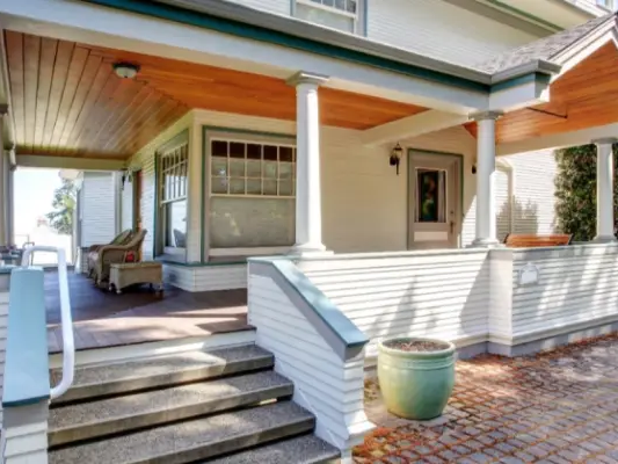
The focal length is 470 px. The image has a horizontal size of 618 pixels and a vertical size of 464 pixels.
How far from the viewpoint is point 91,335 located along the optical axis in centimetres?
364

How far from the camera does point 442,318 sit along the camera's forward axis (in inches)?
205

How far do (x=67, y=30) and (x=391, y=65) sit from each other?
2972 mm

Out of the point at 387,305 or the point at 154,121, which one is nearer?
the point at 387,305

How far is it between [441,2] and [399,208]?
11.8 feet

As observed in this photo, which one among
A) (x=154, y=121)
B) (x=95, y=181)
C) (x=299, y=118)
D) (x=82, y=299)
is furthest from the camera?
(x=95, y=181)

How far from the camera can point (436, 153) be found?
27.2ft

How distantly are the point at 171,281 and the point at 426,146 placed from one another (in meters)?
4.74

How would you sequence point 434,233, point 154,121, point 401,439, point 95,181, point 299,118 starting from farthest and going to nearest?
1. point 95,181
2. point 434,233
3. point 154,121
4. point 299,118
5. point 401,439

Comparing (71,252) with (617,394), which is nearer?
(617,394)

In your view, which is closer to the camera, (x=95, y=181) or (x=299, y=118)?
(x=299, y=118)

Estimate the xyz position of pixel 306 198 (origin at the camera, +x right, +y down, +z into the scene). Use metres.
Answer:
(-0.02, -0.30, 4.30)

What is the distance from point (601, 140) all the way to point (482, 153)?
2.91 m

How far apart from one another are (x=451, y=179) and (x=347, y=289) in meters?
4.92

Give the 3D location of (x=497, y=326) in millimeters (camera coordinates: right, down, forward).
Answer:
(2231, 1117, 5627)

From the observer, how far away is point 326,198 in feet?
23.5

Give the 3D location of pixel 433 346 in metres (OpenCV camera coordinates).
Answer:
(1.04, 0.96, 4.01)

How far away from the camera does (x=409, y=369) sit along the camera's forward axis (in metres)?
3.69

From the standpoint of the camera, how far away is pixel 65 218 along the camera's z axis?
32.9 m

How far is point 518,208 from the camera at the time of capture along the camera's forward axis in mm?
9656

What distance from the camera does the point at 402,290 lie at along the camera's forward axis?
15.9 feet

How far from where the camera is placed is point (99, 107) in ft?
19.9

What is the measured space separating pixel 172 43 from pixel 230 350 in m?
2.49
